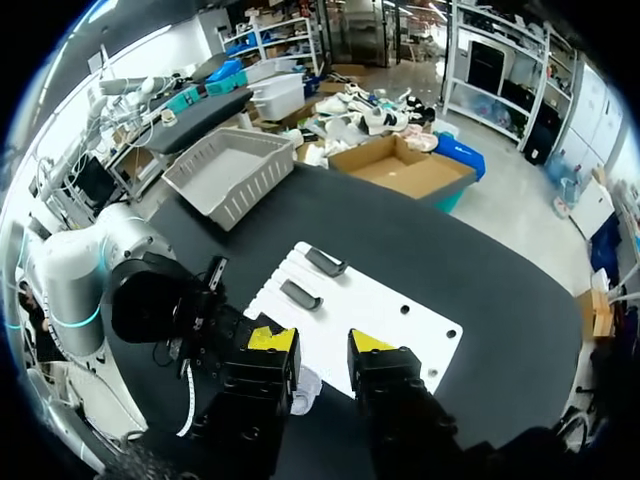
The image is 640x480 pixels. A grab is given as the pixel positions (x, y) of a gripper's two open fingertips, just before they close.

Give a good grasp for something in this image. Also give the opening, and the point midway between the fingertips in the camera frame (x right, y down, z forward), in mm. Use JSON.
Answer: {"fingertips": [[295, 311], [312, 288]], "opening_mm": 42, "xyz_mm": [-29, 70, 295]}

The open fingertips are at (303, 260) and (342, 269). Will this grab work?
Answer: No

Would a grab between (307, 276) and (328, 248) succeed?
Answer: Yes

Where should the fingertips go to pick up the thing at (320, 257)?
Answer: [[319, 278], [334, 256]]

